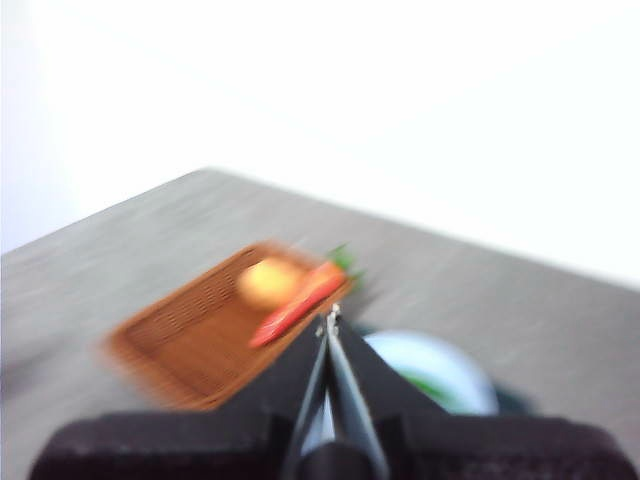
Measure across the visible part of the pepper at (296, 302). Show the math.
Real span ≈ 15.6 cm
Edges: (249, 343), (338, 267)
Span in pixels = √((338 - 249)² + (343 - 267)²) = 117 px
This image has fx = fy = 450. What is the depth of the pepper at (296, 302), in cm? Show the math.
Depth = focal length × real span / span in pixels = 450 × 15.6 / 117 = 60.0 cm
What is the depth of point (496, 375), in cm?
56.6
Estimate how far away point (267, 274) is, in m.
0.631
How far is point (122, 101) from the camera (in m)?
1.071
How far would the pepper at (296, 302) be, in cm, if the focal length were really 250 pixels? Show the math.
Depth = focal length × real span / span in pixels = 250 × 15.6 / 117 = 33.3 cm
